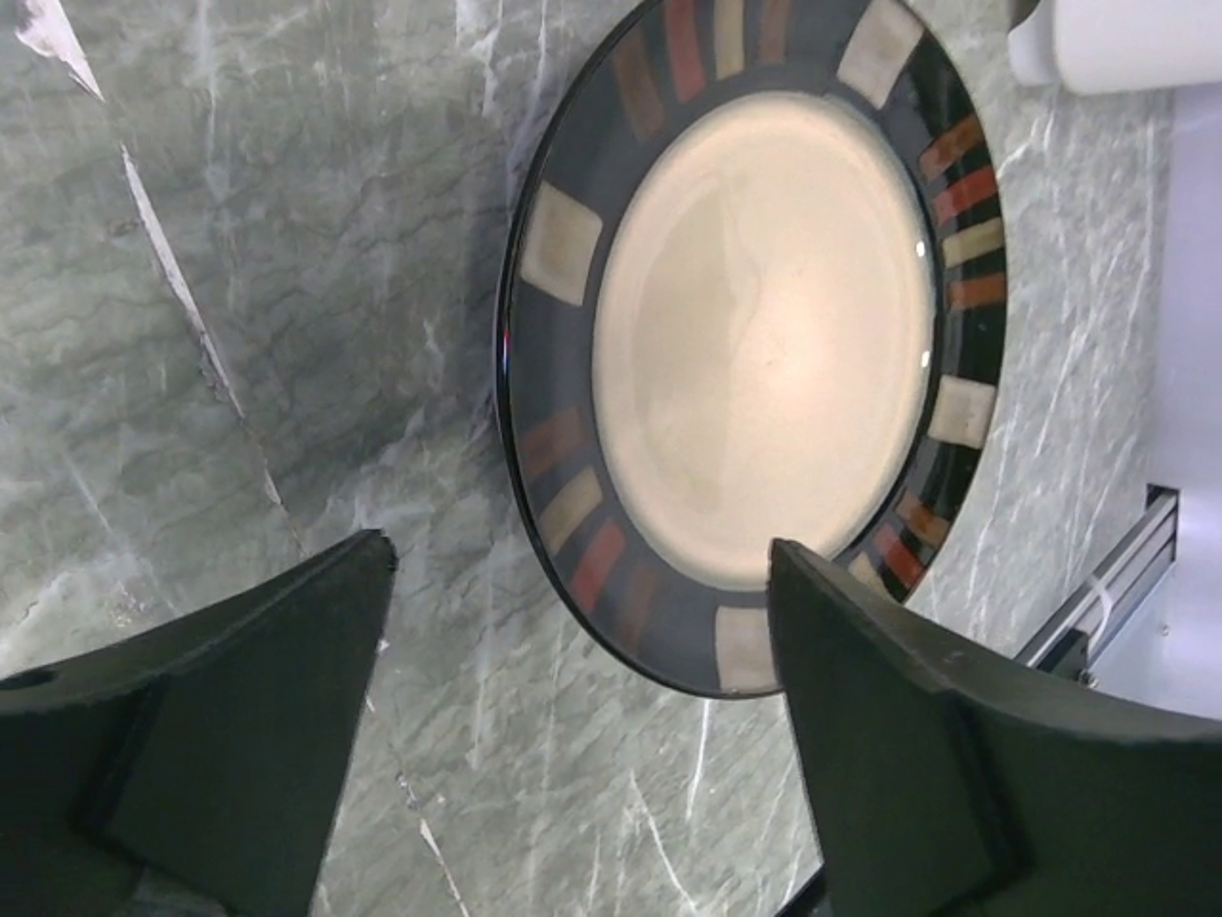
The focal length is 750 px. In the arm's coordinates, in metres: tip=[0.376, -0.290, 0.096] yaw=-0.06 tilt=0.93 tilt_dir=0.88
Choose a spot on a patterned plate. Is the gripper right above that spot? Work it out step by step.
Patterned plate: at (684, 58)
Going straight down, the gripper lands at: (413, 485)
Offset right in the picture ≈ 0.058 m
Offset up in the picture ≈ 0.114 m
Picture right, in the arm's axes = (cos(yaw), sin(yaw)) = (cos(-0.06), sin(-0.06)) = (0.998, -0.060)
Picture up, in the arm's axes = (-sin(yaw), cos(yaw)) = (0.060, 0.998)
Move = offset right * picture right + offset up * picture up = 0.058 * (0.998, -0.060) + 0.114 * (0.060, 0.998) = (0.065, 0.110) m
New position = tip + move = (0.376, -0.290) + (0.065, 0.110) = (0.441, -0.180) m
Length of the move = sqrt(0.065^2 + 0.110^2) = 0.128 m
Lined up (within 0.02 m)? 0.128 >= 0.02, so no
